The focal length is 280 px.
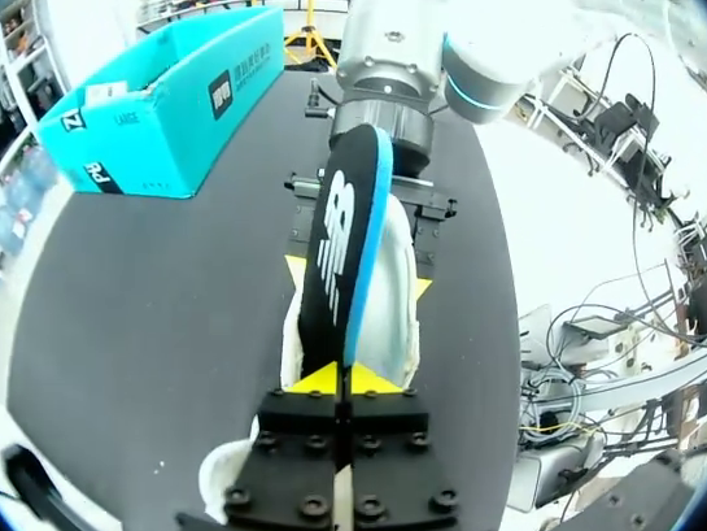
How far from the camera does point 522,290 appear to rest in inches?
48.00

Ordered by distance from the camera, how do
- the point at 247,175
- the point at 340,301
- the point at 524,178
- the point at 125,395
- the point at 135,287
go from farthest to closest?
the point at 524,178 → the point at 247,175 → the point at 135,287 → the point at 125,395 → the point at 340,301

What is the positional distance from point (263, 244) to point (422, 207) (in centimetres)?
16.3

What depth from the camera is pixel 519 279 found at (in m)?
1.246

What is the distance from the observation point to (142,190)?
270 millimetres

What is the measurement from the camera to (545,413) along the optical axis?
0.742 m

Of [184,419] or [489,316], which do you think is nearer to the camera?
[184,419]

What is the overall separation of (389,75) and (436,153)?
228mm

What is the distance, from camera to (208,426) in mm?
185

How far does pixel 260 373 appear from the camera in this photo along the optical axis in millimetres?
217

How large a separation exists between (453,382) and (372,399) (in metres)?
0.190

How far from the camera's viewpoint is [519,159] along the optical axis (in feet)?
5.871

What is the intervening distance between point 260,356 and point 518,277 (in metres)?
1.398

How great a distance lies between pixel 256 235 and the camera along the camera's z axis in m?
0.278

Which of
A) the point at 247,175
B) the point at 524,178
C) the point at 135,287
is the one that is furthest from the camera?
the point at 524,178

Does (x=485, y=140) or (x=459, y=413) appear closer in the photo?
(x=459, y=413)

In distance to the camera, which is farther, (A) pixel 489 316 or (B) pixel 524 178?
(B) pixel 524 178

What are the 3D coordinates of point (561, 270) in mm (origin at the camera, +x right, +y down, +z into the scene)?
(1285, 30, 1332)

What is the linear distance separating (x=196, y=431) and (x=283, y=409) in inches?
7.45

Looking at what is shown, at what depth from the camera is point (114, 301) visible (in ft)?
0.709

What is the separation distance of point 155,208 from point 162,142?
0.109 m

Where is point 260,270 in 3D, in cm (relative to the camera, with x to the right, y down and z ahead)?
(-9.2, 0.5, 26.1)

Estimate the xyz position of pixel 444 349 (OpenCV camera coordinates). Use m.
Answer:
(0.090, 0.082, 0.250)
